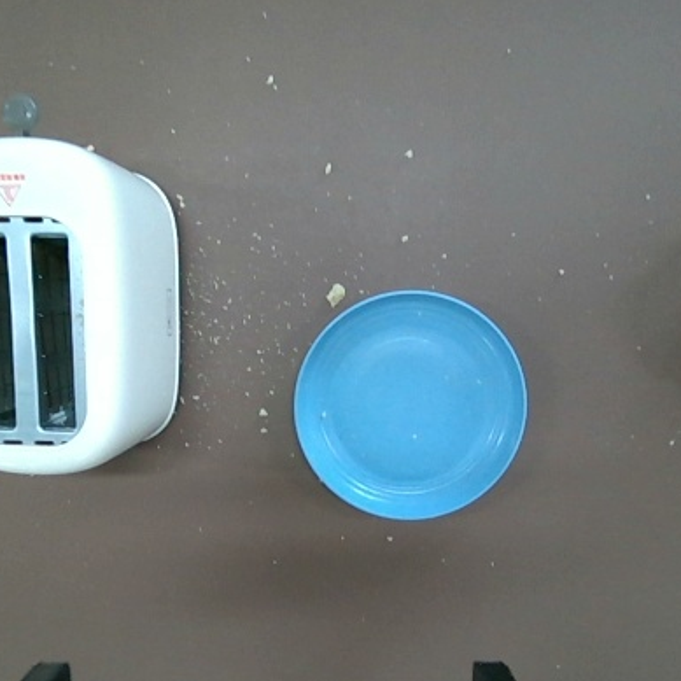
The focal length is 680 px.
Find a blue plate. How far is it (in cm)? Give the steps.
Pixel: (410, 386)
Opposite edges: (294, 405), (526, 405)
Span in the image = 526 − 294 = 232 px
True span ≈ 19.7 cm
Distance = focal length × true span / span in the image = 680 × 19.7 / 232 = 57.7 cm
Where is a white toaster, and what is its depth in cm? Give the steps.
Pixel: (53, 245)
Opposite edges: (42, 139), (42, 473)
Span in the image = 473 − 139 = 334 px
True span ≈ 21.7 cm
Distance = focal length × true span / span in the image = 680 × 21.7 / 334 = 44.2 cm
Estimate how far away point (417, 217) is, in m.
0.574
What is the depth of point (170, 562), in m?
0.641
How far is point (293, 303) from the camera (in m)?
0.592
